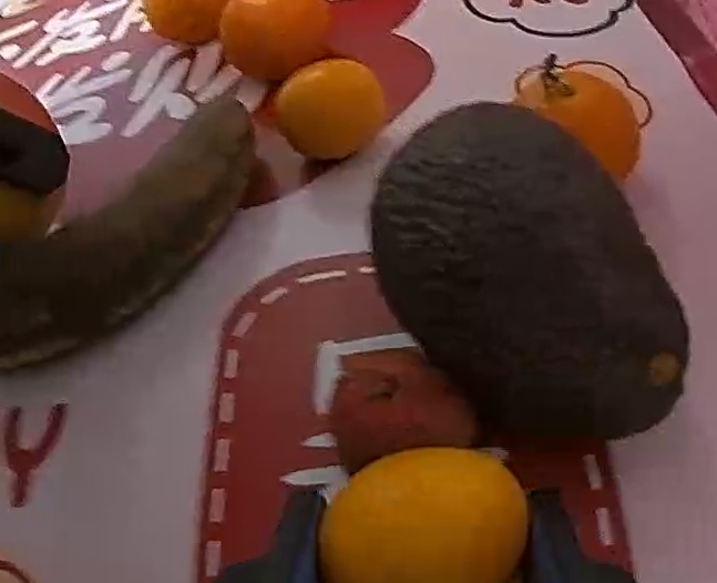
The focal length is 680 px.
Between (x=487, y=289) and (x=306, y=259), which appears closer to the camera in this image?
(x=487, y=289)

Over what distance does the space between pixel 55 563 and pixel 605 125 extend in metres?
0.185

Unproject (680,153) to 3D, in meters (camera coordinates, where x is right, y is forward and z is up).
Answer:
(0.104, 0.199, 0.046)

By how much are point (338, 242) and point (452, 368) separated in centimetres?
7.8

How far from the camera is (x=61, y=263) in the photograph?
0.180 m

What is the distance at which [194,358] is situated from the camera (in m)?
0.185

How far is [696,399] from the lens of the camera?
14.6 cm

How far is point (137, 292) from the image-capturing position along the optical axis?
18.9 cm

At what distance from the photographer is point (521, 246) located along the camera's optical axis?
124 mm

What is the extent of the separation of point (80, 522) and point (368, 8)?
246 millimetres

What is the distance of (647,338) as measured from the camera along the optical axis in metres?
0.119

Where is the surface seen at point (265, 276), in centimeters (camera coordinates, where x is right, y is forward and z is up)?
(-2.7, 19.8, 0.4)

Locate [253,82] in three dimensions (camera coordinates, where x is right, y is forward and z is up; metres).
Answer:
(-0.044, 0.269, 0.086)

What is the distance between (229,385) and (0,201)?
3.49 inches

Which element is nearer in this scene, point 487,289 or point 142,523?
point 487,289

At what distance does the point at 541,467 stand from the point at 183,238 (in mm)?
118

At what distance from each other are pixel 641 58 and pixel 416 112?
3.65 inches

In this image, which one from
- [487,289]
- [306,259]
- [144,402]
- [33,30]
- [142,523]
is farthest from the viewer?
[33,30]

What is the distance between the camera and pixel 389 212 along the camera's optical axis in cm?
14.1

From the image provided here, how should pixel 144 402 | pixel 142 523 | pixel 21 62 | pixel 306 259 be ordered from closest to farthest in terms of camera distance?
pixel 142 523, pixel 144 402, pixel 306 259, pixel 21 62

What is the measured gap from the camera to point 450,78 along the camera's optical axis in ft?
0.807

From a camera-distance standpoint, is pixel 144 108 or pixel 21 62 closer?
pixel 144 108

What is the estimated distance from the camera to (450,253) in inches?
5.08
